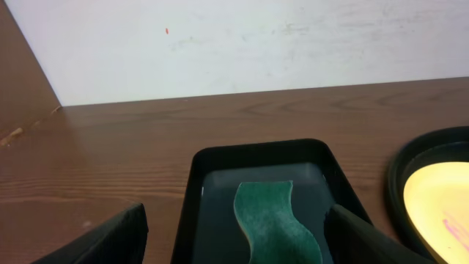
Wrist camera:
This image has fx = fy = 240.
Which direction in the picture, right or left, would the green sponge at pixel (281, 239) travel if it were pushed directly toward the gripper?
Left
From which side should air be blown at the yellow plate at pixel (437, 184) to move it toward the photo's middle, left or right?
Right
